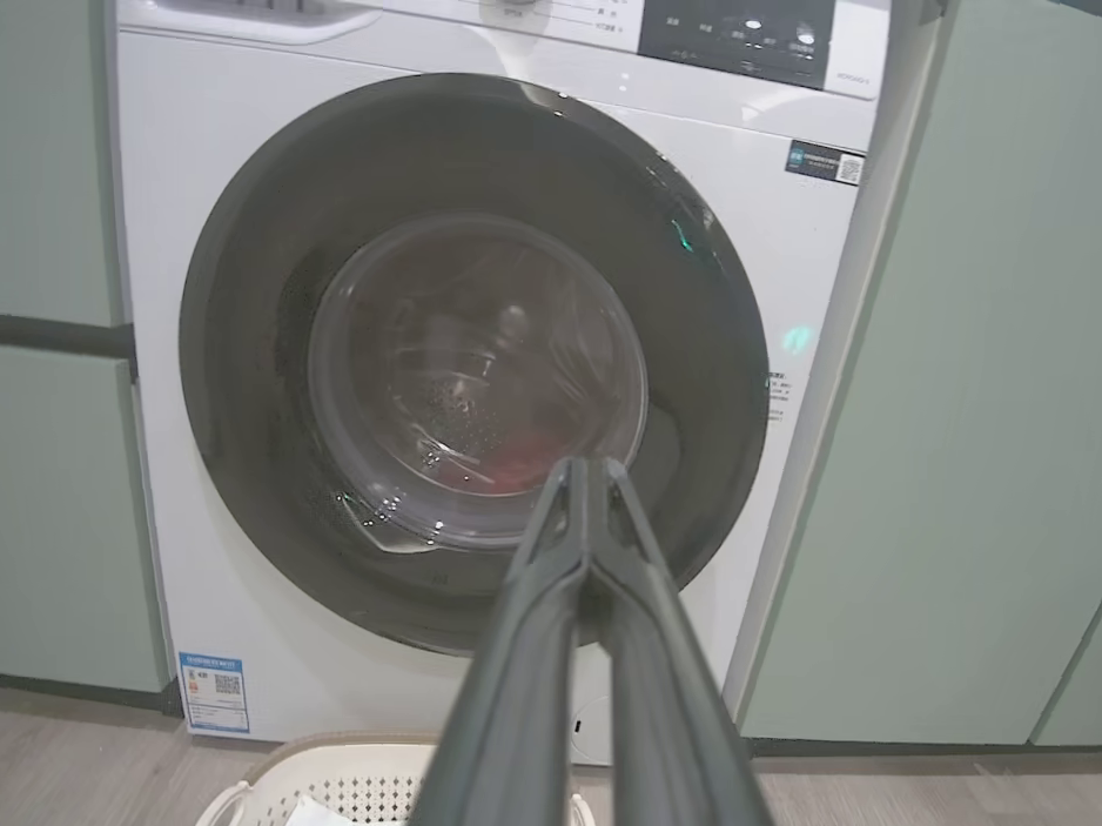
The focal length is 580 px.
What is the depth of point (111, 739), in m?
0.66
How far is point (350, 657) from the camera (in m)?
0.61
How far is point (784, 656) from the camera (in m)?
0.65
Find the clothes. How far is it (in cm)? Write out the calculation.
Position in the image: (525, 454)
Endpoints: (493, 494), (544, 432)
Apparent size = √((544 − 493)² + (494 − 432)²) = 80 px
Real size ≈ 8.5 cm
Depth = focal length × real size / apparent size = 580 × 8.5 / 80 = 61.6 cm
